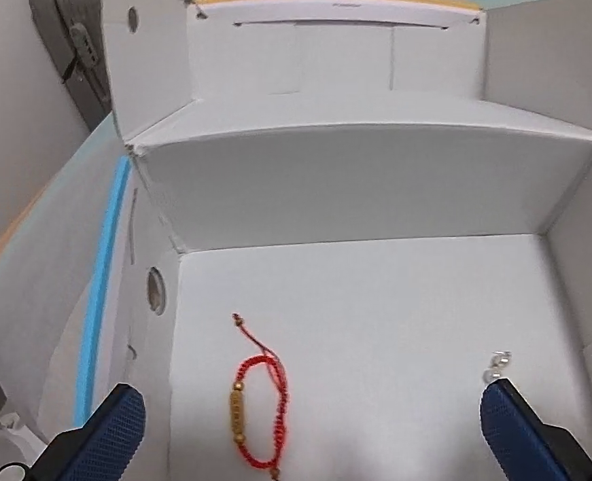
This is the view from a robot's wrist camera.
the white box at (355, 208) or the point at (423, 56) in front: white box at (355, 208)
dist the white box at (355, 208) to the point at (196, 346) (cm): 15.7
viewer distance to the point at (2, 32) (cm): 53.7
the point at (334, 244) distance from the point at (408, 218) (cm): 6.5
camera range to the point at (208, 289) (cm): 32.5
viewer distance to the point at (340, 204) (cm): 30.5
the point at (408, 218) depth from viewpoint (cm): 32.0
Euclidean distance the point at (2, 32) to the point at (208, 289) (cm): 64.9
